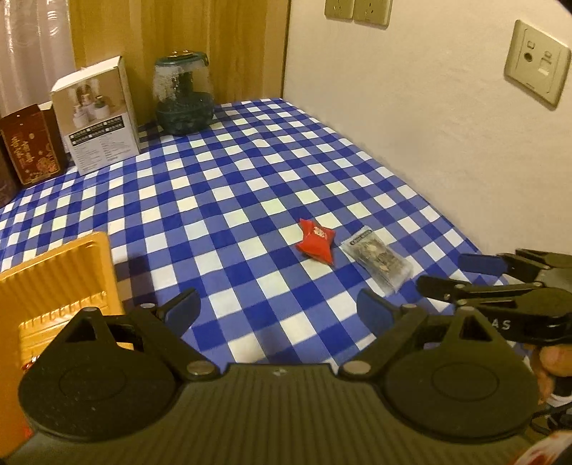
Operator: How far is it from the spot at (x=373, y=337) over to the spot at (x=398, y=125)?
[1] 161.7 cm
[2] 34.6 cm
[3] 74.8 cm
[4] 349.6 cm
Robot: 2
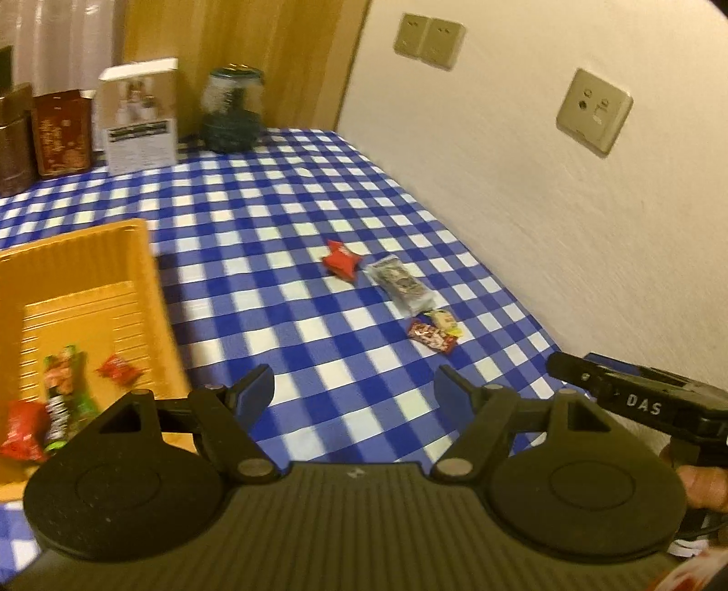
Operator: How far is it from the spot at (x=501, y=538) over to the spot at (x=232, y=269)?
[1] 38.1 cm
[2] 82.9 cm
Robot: 1
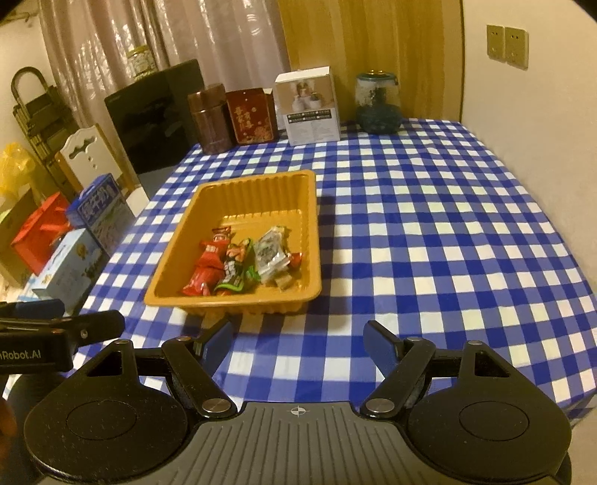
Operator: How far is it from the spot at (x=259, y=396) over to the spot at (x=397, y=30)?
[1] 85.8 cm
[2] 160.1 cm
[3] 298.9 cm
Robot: 1
